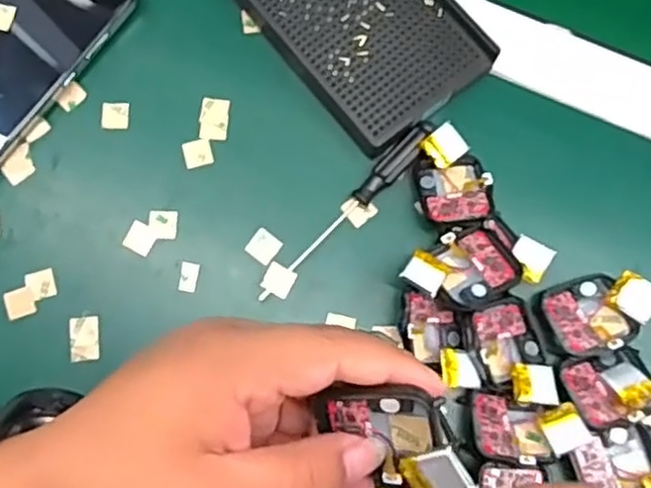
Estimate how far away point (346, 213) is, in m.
0.37
